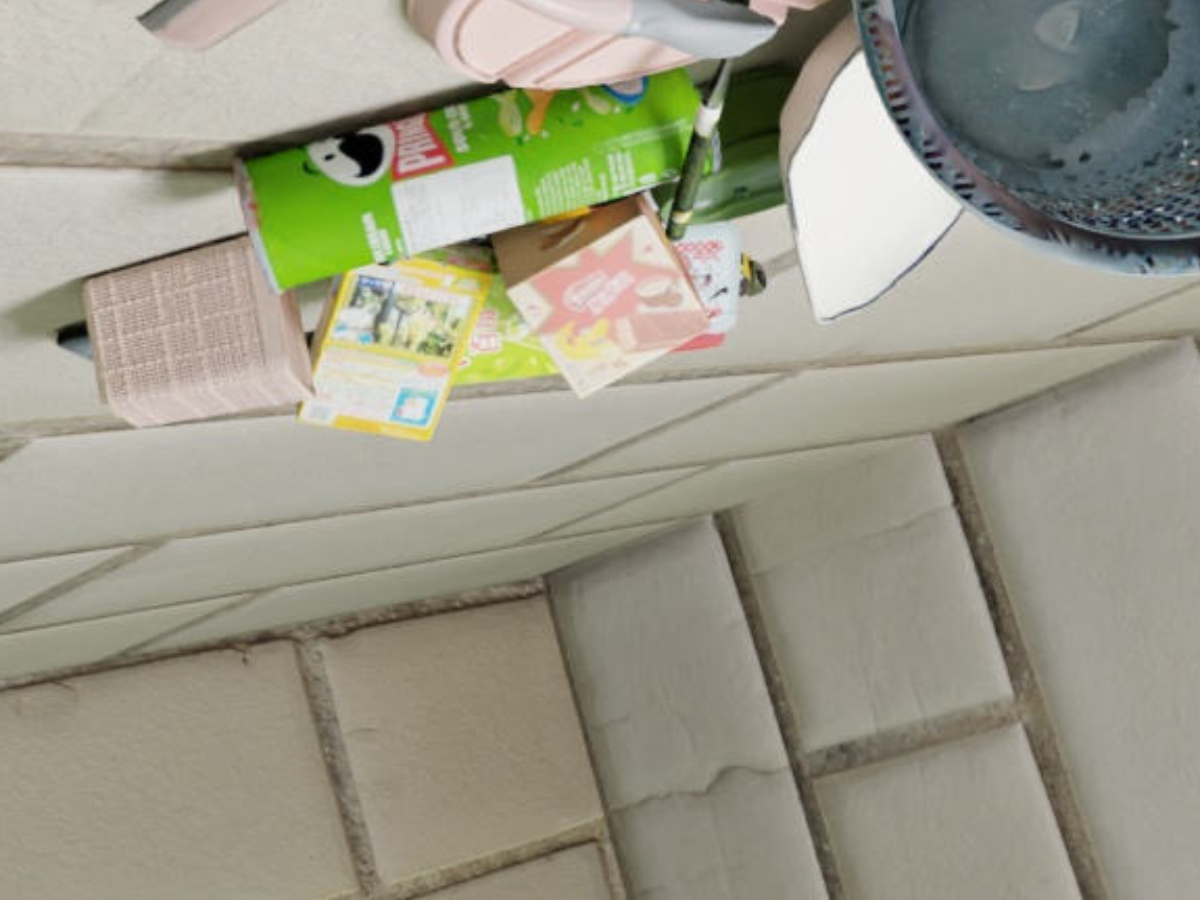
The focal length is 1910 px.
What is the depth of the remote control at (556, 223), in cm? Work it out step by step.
Edge pixels: (472, 245), (657, 205)
Real size parallel to the image plane ≈ 11.8 cm
Apparent size = √((657 − 472)² + (245 − 205)²) = 189 px
Distance = focal length × real size / apparent size = 1910 × 11.8 / 189 = 119.2 cm
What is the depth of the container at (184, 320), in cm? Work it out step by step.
Edge pixels: (91, 358), (300, 311)
Real size parallel to the image plane ≈ 12.4 cm
Apparent size = √((300 − 91)² + (358 − 311)²) = 214 px
Distance = focal length × real size / apparent size = 1910 × 12.4 / 214 = 110.7 cm
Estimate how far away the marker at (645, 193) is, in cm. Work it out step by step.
Edge pixels: (537, 221), (674, 198)
Real size parallel to the image plane ≈ 7.8 cm
Apparent size = √((674 − 537)² + (221 − 198)²) = 139 px
Distance = focal length × real size / apparent size = 1910 × 7.8 / 139 = 107.2 cm
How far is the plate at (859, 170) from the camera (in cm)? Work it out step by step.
Edge pixels: (800, 69), (915, 267)
Real size parallel to the image plane ≈ 12.5 cm
Apparent size = √((915 − 800)² + (267 − 69)²) = 229 px
Distance = focal length × real size / apparent size = 1910 × 12.5 / 229 = 104.3 cm
